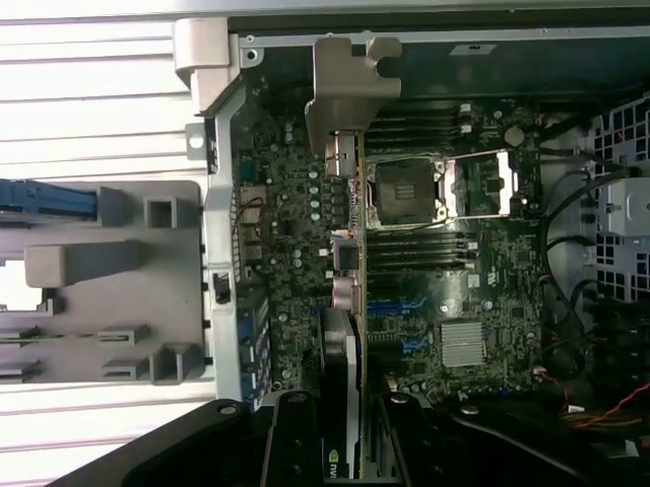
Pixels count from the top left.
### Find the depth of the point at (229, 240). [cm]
Approx. 25.1 cm

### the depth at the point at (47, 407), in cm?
Approx. 42.1 cm

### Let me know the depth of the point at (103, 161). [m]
Approx. 0.412 m

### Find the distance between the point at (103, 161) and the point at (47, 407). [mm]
Approx. 268 mm

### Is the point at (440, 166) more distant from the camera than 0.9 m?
Nope

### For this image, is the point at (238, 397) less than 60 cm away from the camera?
Yep

